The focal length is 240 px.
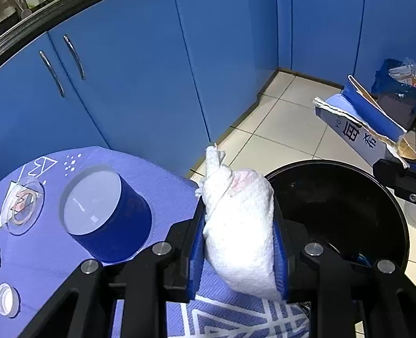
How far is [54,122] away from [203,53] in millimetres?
536

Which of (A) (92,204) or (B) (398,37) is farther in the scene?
(B) (398,37)

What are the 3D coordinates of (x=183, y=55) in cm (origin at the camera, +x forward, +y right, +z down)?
(68.8, -8.3, -35.0)

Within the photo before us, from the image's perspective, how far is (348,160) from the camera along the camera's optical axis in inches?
35.01

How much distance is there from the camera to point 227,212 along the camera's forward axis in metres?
0.095

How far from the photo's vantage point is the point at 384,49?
0.819 m

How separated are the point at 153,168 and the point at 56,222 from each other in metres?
0.138

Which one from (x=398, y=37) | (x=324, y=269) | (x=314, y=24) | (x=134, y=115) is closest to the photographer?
(x=324, y=269)

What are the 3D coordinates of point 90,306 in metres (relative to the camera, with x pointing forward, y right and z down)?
(0.054, -0.034, 0.039)

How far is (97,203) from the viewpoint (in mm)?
181

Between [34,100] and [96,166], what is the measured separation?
33.5 cm

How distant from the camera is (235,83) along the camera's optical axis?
3.243ft

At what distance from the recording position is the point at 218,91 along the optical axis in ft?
2.989

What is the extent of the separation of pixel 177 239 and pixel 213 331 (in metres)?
0.112

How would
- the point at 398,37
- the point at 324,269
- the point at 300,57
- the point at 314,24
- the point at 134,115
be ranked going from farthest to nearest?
the point at 300,57, the point at 314,24, the point at 398,37, the point at 134,115, the point at 324,269

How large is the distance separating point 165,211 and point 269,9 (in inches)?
45.28

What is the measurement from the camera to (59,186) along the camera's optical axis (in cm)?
27.2

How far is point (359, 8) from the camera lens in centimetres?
75.5

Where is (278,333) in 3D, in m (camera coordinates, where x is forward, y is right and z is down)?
(0.137, 0.045, 0.120)

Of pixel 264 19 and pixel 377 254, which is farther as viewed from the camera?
pixel 264 19

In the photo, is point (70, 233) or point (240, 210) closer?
point (240, 210)

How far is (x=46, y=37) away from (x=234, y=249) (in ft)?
1.664

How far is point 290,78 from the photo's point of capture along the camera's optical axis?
1308mm
